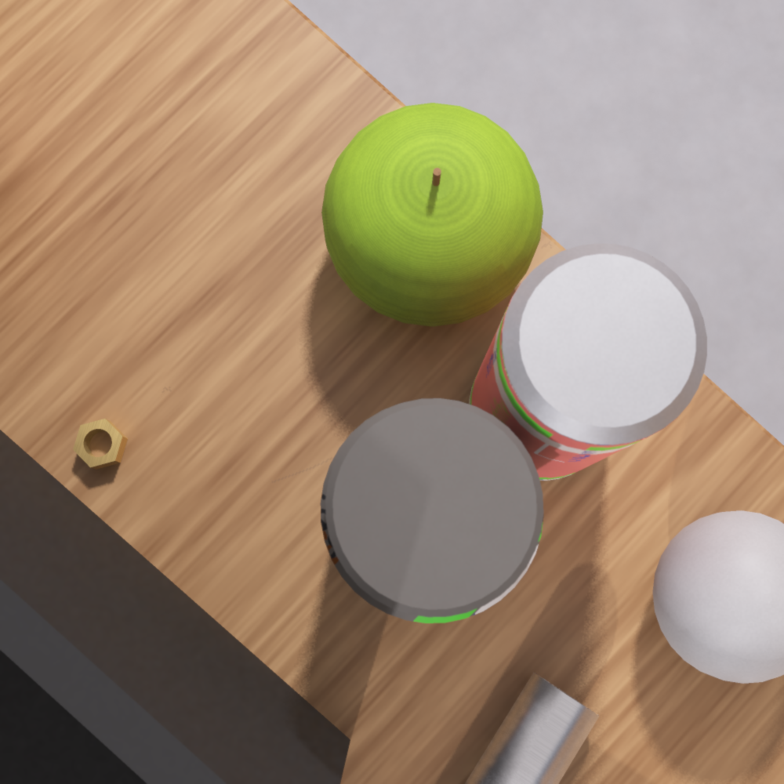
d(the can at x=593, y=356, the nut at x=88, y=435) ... 20.7 centimeters.
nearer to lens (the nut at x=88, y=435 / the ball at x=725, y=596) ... The ball.
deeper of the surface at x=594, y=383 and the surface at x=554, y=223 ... The surface at x=554, y=223.
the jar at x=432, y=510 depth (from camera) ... 28.6 centimeters.
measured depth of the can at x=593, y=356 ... 28.4 centimeters.
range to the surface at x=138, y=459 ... 41.5 centimeters.
